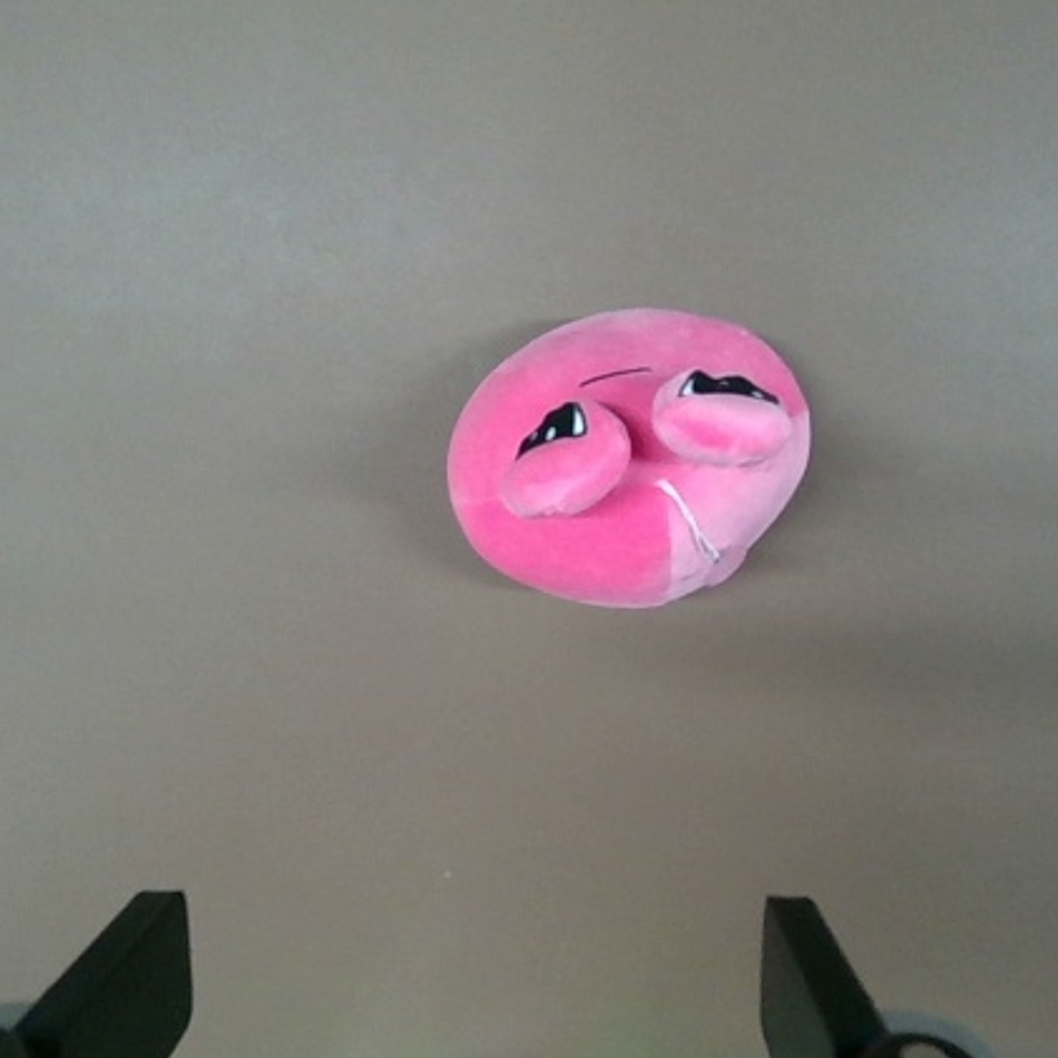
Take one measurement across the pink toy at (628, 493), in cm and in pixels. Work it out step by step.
Real span ≈ 15.1 cm
Endpoints: (628, 310), (628, 606)
Apparent span = 606 − 310 = 296 px
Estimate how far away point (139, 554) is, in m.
0.596
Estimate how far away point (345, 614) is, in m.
0.599
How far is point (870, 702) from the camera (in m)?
0.601
